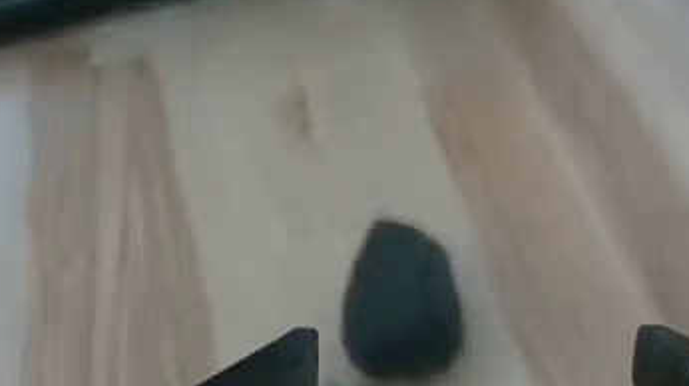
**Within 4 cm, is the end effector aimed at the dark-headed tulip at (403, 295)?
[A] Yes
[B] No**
[A]

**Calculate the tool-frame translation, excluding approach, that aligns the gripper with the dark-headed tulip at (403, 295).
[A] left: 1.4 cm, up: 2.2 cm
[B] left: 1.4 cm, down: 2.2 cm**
[B]

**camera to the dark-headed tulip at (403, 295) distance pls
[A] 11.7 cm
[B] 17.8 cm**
[B]

